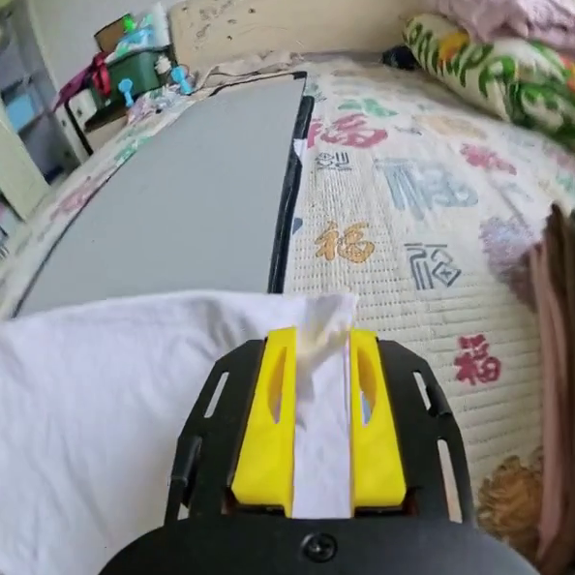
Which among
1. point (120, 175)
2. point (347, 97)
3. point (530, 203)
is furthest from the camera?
point (347, 97)

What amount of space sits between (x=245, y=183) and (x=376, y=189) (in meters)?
0.210

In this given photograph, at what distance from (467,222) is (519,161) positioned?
1.348 feet

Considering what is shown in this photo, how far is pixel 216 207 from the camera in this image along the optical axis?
0.411m

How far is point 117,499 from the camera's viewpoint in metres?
0.169

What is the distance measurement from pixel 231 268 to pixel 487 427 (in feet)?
1.032

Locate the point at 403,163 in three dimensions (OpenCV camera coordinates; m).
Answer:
(0.209, -0.243, 0.468)

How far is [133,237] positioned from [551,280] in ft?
1.892

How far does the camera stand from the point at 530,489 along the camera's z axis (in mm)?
131

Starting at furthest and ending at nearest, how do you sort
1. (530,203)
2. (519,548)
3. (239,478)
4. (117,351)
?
(530,203) → (117,351) → (519,548) → (239,478)

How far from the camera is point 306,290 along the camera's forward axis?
30.0 centimetres

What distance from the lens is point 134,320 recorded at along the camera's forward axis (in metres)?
0.287

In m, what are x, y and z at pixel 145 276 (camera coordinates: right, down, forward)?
(-0.187, -0.020, 0.340)

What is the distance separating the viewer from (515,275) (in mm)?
278

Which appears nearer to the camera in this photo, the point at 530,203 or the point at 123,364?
the point at 123,364

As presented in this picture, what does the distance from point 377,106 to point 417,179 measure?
47.2 centimetres

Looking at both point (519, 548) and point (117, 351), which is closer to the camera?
point (519, 548)

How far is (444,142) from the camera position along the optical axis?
53.8 cm

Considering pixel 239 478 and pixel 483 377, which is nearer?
pixel 239 478

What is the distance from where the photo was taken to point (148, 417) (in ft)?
0.712

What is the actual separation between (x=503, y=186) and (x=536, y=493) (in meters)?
0.519

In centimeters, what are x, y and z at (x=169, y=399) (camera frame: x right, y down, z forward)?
(-11.1, 9.8, 22.6)

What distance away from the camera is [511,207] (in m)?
0.369
